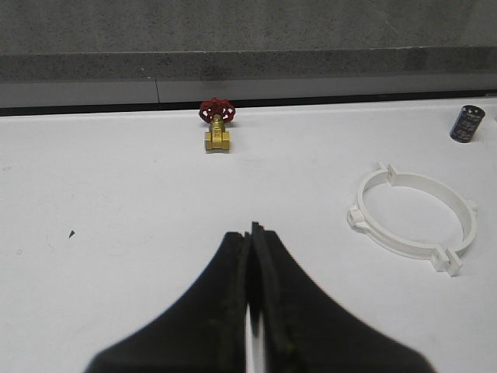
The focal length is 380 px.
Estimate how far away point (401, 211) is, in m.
0.46
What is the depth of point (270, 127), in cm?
56.9
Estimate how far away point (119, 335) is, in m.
0.34
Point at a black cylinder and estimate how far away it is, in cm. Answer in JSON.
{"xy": [468, 120], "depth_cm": 51.7}
